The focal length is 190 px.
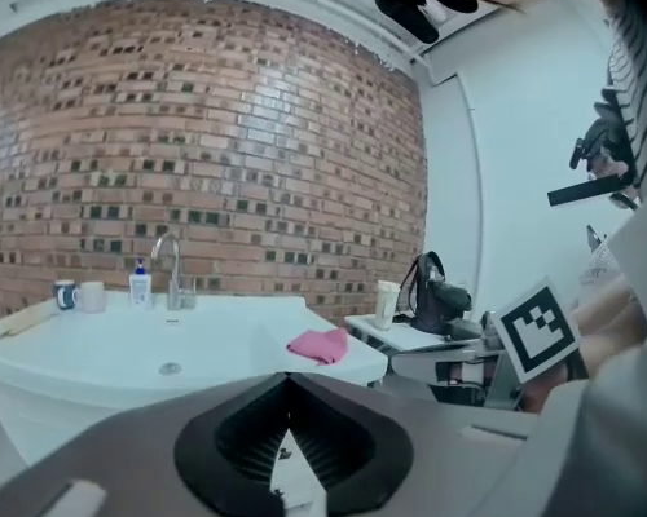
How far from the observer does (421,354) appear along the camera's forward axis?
195 millimetres

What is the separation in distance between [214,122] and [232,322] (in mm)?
774

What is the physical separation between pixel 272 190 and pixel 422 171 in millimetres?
1075

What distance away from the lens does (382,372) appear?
40.6cm

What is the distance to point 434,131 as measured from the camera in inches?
48.57

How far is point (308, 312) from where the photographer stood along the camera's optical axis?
0.756 meters

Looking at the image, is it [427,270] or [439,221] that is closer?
[427,270]

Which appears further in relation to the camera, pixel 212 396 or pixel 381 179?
pixel 381 179

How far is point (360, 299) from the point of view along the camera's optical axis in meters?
1.042

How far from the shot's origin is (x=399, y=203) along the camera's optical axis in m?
1.155

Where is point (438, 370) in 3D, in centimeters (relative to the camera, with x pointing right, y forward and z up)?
(12.4, 17.5, -11.2)

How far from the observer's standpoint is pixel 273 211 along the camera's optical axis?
0.776m

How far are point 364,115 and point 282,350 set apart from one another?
1229mm

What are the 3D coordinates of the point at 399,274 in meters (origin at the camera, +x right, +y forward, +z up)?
(0.467, 1.190, -0.093)

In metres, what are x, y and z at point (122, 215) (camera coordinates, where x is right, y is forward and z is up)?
(-0.704, 0.478, 0.182)

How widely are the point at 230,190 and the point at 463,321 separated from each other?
3.342ft

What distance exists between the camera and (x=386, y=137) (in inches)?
43.01

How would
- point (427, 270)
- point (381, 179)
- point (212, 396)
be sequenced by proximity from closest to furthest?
point (212, 396), point (427, 270), point (381, 179)

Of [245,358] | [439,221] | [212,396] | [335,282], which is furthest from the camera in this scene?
[439,221]

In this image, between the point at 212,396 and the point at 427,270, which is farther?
the point at 427,270

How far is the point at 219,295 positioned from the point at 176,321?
0.213 m

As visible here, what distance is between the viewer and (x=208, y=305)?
62.2 cm

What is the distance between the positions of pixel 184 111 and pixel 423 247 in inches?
59.10
